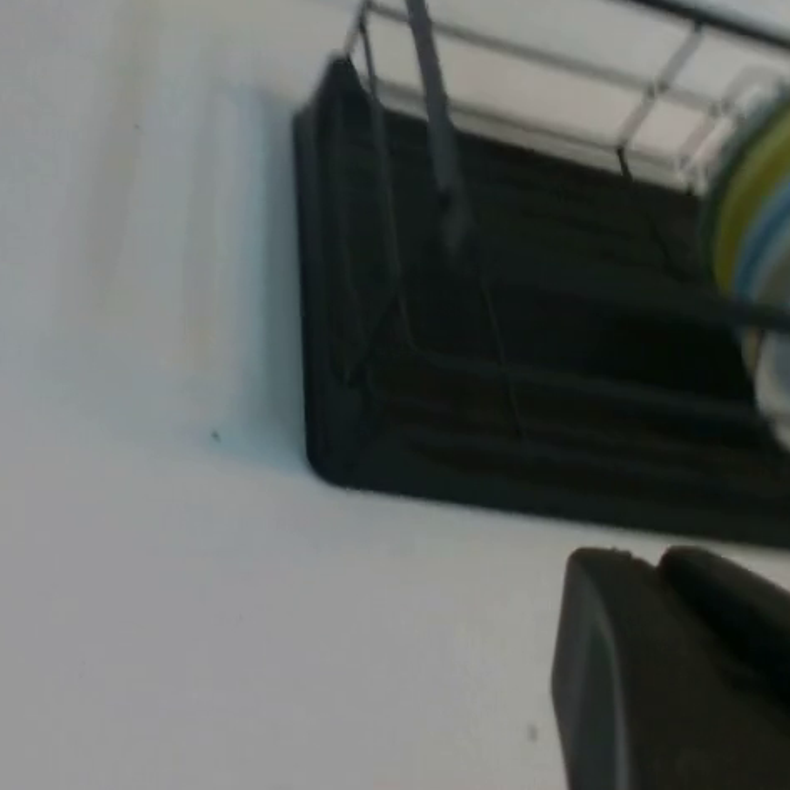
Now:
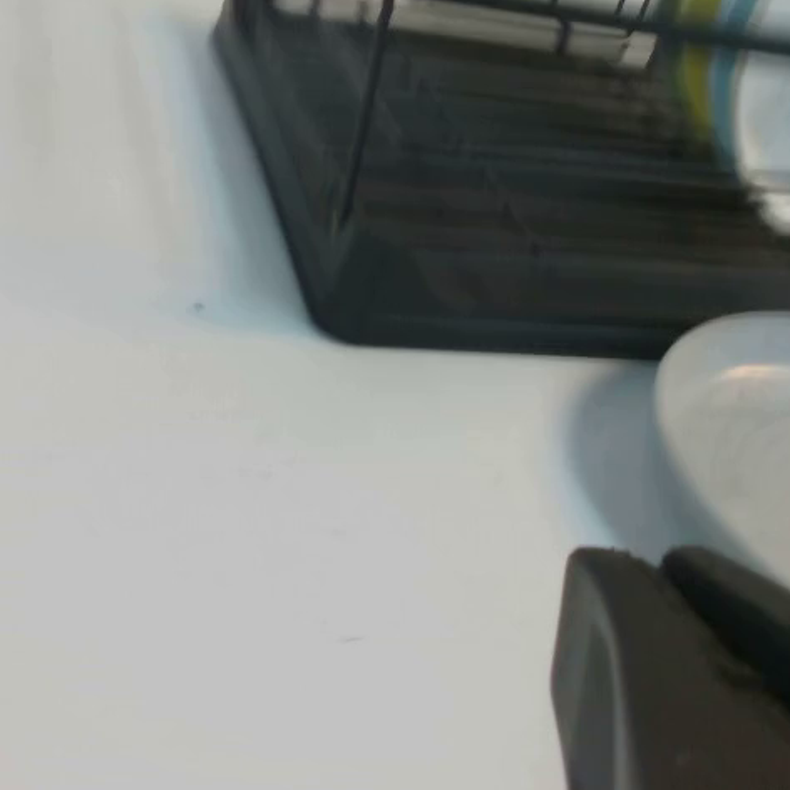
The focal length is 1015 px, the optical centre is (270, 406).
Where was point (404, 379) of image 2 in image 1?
[381, 540]
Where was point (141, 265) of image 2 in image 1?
[172, 378]
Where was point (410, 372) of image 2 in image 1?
[389, 533]
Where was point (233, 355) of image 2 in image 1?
[236, 492]
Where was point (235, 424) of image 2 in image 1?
[223, 567]
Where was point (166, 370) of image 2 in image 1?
[174, 500]
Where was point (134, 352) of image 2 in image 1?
[149, 476]
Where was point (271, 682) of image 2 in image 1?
out of view
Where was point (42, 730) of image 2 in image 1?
out of view
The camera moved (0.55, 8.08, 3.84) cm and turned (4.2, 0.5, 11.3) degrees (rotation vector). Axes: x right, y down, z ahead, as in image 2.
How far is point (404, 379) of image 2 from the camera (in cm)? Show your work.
In image 1: (381, 540)
Lens distortion: small
Without the rotation = (381, 540) rotated by (-4.2, -0.5, -11.3) degrees = (405, 592)
Shift in y = 592 − 379 = 213 px
Pixels from centre = 592 − 406 = 186 px
Depth = (focal length × move down − pixels from centre × move ahead) / shift = (1015 × 8.08 − 186 × 3.84) / 213 = (8201.2 − 714.24) / 213 = 7486.96 / 213 = 35.2 cm
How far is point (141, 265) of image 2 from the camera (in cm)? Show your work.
In image 1: (172, 378)
Lens distortion: small
Without the rotation = (172, 378) rotated by (-4.2, -0.5, -11.3) degrees = (167, 473)
Shift in y = 473 − 265 = 208 px
Pixels from centre = 473 − 406 = 67 px
Depth = (focal length × move down − pixels from centre × move ahead) / shift = (1015 × 8.08 − 67 × 3.84) / 208 = (8201.2 − 257.28) / 208 = 7943.92 / 208 = 38.2 cm
